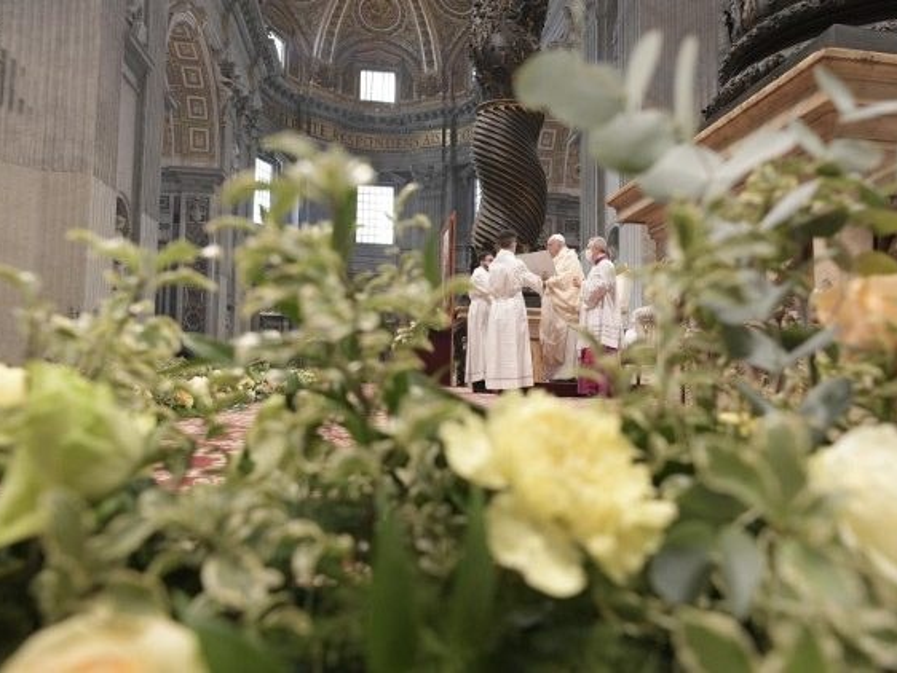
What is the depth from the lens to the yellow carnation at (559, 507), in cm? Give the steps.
Edges: (529, 393), (619, 583)
Physical span across the line of sight ≈ 7.5 cm
Span in the image = √((619 − 529)² + (583 − 393)²) = 210 px
Focal length ≈ 690 px
Depth = focal length × physical span ÷ span in the image = 690 × 7.5 ÷ 210 = 24.6 cm
